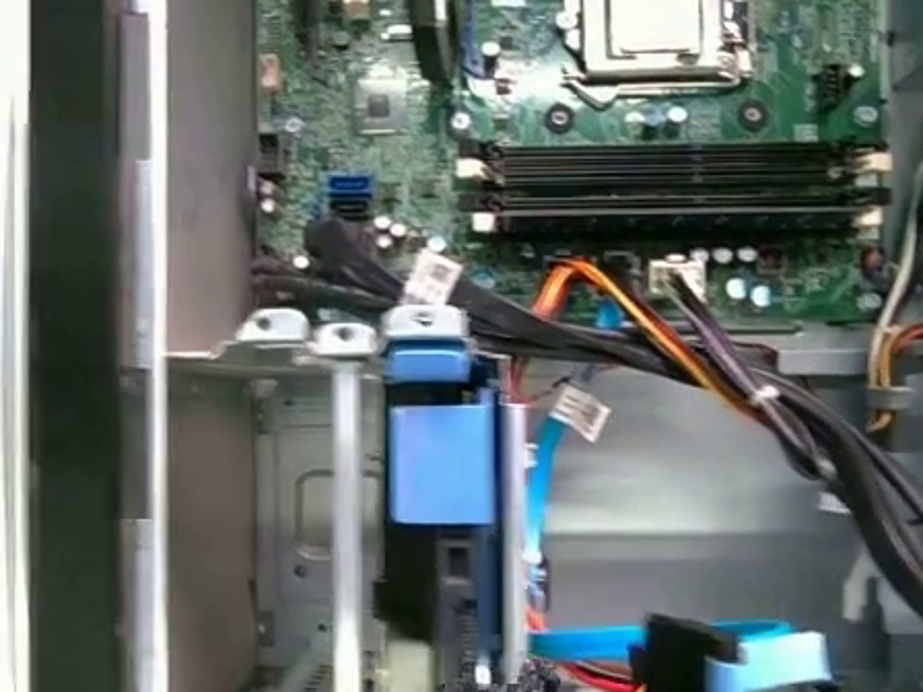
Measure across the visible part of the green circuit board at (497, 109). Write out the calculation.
True span ≈ 24.3 cm
Opposite edges: (260, 109), (882, 109)
Apparent span = 882 - 260 = 622 px
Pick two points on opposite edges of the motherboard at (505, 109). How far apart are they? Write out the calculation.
True span ≈ 24.4 cm
Opposite edges: (258, 109), (882, 109)
Apparent span = 882 - 258 = 624 px
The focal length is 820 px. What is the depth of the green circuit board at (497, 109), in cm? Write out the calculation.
Distance = focal length · true span / apparent span = 820 · 24.3 / 622 = 32.0 cm
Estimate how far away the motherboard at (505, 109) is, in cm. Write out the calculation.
Distance = focal length · true span / apparent span = 820 · 24.4 / 624 = 32.1 cm
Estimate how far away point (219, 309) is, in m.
0.279
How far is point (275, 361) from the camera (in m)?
0.224
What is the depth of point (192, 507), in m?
0.256
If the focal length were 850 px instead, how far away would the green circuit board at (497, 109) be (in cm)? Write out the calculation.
Distance = focal length · true span / apparent span = 850 · 24.3 / 622 = 33.2 cm
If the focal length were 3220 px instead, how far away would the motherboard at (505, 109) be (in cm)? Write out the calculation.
Distance = focal length · true span / apparent span = 3220 · 24.4 / 624 = 125.9 cm
